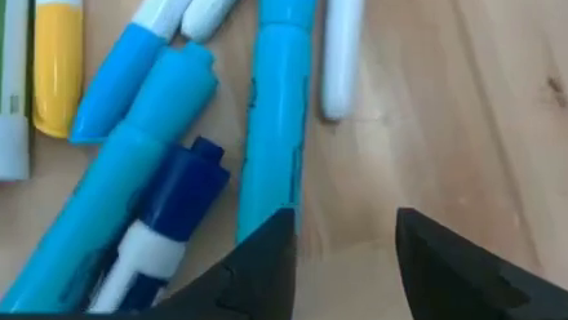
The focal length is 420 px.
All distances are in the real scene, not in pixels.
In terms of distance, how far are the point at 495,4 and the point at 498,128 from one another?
0.137 ft

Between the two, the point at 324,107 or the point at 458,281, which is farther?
the point at 324,107

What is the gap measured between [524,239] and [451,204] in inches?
1.04

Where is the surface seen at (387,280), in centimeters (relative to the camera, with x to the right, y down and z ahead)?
(3.3, 3.8, 13.0)

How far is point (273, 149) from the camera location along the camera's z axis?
0.117 metres

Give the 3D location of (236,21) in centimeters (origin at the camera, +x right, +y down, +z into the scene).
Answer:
(-1.5, -4.5, 13.5)

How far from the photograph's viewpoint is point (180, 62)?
11.9 cm

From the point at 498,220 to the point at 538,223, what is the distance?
1.3 centimetres

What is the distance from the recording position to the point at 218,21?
0.130 metres

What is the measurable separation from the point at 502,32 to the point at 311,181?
0.080 meters

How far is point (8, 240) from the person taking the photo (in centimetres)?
13.1

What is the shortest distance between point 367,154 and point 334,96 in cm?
2.2

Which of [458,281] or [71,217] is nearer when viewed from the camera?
[458,281]

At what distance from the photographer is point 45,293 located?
0.113 m

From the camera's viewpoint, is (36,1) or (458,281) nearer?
(458,281)

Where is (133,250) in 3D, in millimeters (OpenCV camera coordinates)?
(-41, 25, 117)

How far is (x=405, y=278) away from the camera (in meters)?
0.098

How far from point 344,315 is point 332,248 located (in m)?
0.021

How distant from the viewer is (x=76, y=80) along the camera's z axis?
0.127 metres

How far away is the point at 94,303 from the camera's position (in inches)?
4.63

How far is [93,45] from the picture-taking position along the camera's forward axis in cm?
13.4
